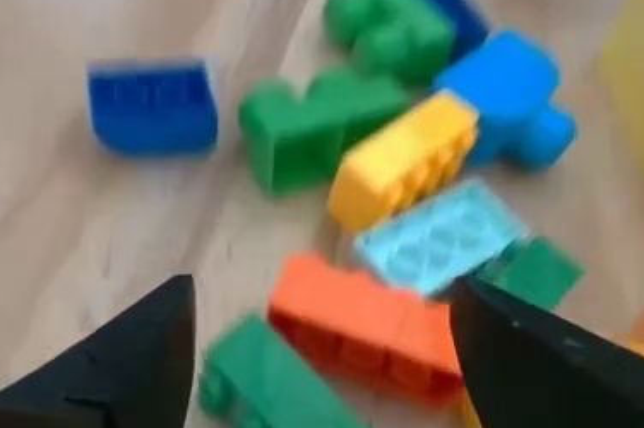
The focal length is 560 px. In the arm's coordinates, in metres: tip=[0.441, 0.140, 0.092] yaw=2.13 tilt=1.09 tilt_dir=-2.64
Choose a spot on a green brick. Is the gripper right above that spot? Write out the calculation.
Green brick: pixel (300, 410)
Going straight down, the gripper lands at: (299, 396)
Error right in the picture ≈ 0.001 m
Error up in the picture ≈ -0.003 m
Picture right, in the arm's axes = (cos(yaw), sin(yaw)) = (cos(2.13), sin(2.13)) = (-0.531, 0.848)
Picture up, in the arm's axes = (-sin(yaw), cos(yaw)) = (-0.848, -0.531)
Move = error right × picture right + error up × picture up = 0.001 × (-0.531, 0.848) + (-0.003) × (-0.848, -0.531) = (0.002, 0.002) m
Target = tip + move = (0.441, 0.140) + (0.002, 0.002) = (0.443, 0.142) m
Distance to move = √(0.002² + 0.002²) = 0.003 m
Lined up (within 0.02 m)? 0.003 < 0.02, so yes
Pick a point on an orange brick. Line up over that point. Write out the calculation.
Orange brick: pixel (358, 324)
Going straight down, the gripper lands at: (299, 396)
Error right in the picture ≈ 0.018 m
Error up in the picture ≈ 0.022 m
Picture right, in the arm's axes = (cos(yaw), sin(yaw)) = (cos(2.13), sin(2.13)) = (-0.531, 0.848)
Picture up, in the arm's axes = (-sin(yaw), cos(yaw)) = (-0.848, -0.531)
Move = error right × picture right + error up × picture up = 0.018 × (-0.531, 0.848) + 0.022 × (-0.848, -0.531) = (-0.028, 0.004) m
Target = tip + move = (0.441, 0.140) + (-0.028, 0.004) = (0.413, 0.144) m
Distance to move = √((-0.028)² + 0.004²) = 0.028 m
Lined up before moving (within 0.02 m)? 0.028 ≥ 0.02, so no
